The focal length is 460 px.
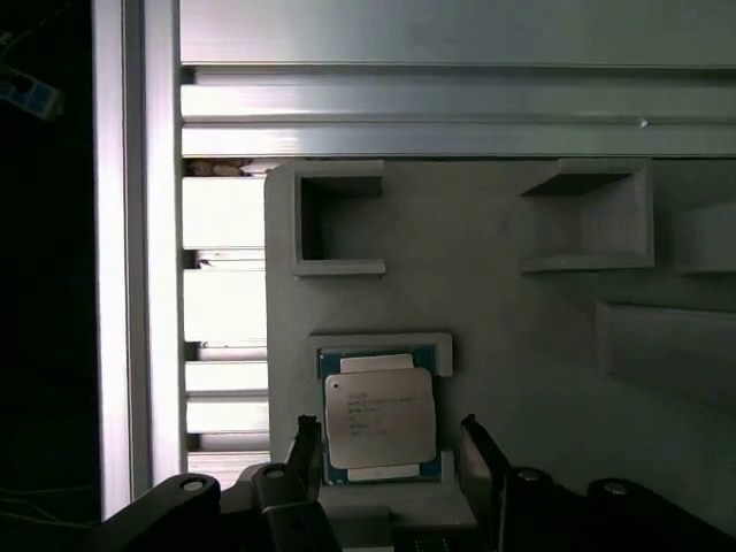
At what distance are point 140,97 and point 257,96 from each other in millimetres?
51

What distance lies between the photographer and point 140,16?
0.195 metres

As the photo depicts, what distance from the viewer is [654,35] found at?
0.656 ft

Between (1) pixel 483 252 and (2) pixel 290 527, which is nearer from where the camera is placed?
(2) pixel 290 527

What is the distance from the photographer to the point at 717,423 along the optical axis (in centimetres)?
19.8

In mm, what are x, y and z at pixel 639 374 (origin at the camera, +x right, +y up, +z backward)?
(104, -34, -171)

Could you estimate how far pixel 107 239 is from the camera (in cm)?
19.4

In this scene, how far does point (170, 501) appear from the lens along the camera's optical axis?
0.092 meters

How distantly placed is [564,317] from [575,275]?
1.9 centimetres

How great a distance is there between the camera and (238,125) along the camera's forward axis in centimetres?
19.7

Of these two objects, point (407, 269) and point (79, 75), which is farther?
point (79, 75)

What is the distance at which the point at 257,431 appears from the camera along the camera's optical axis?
7.80 inches

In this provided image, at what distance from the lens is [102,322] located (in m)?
0.194

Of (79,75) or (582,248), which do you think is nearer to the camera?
(582,248)

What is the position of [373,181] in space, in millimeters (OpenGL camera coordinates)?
(3, 37, -162)

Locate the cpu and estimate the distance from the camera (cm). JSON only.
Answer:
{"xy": [380, 419], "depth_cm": 17.7}

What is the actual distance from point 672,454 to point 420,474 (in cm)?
11.3

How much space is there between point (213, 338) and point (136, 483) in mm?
71
